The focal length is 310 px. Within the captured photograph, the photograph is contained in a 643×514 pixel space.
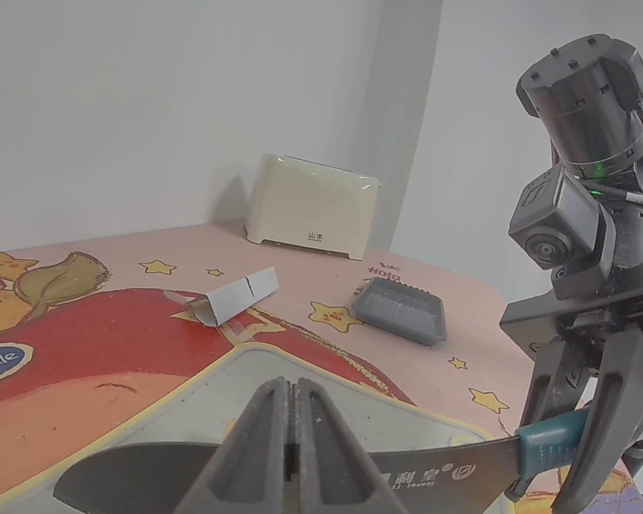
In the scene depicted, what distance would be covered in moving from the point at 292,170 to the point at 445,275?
0.39 m

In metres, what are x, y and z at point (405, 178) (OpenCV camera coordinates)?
(0.375, -0.342, 1.330)

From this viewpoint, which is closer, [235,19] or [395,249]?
[235,19]

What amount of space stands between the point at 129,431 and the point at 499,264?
1.49m

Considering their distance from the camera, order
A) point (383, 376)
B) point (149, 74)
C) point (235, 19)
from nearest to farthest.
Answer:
point (383, 376)
point (149, 74)
point (235, 19)

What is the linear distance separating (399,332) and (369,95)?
55.36 inches

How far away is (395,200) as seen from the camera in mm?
1383

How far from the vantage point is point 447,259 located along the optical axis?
4.415 feet

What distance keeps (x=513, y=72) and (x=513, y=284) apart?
946mm

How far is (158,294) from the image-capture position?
10.41 inches

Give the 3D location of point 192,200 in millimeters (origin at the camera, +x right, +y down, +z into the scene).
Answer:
(-224, -97, 504)

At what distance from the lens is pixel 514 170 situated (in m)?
1.21

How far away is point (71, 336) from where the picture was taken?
16.8 cm

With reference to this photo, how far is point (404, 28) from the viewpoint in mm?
1294

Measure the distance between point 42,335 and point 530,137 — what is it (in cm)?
160.7

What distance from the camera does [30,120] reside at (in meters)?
0.20

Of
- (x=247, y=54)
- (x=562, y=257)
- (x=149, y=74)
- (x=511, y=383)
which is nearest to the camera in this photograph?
(x=562, y=257)

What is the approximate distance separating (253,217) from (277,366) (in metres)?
0.35

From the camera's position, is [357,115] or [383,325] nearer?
[383,325]

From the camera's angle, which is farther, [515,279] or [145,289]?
[515,279]

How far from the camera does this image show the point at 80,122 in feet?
0.86

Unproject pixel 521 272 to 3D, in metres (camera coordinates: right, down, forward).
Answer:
(0.915, 0.087, 1.303)

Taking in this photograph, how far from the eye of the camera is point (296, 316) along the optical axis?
30.6 centimetres
